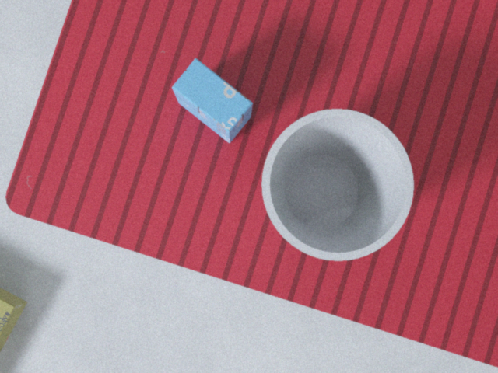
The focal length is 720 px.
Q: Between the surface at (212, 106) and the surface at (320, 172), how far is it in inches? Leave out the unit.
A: 3.5
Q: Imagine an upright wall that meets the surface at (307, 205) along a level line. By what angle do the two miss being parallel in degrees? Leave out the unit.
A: 90
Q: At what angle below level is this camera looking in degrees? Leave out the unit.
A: 87
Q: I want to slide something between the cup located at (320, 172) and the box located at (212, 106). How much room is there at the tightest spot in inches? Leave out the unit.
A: 1.0
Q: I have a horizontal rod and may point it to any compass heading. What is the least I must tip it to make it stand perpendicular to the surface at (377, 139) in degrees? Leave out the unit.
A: 7
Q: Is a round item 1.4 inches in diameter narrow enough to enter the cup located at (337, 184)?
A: Yes.
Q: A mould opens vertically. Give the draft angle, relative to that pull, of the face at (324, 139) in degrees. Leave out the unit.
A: 12
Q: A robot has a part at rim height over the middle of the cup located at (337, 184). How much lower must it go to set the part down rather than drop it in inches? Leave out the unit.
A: 2.9
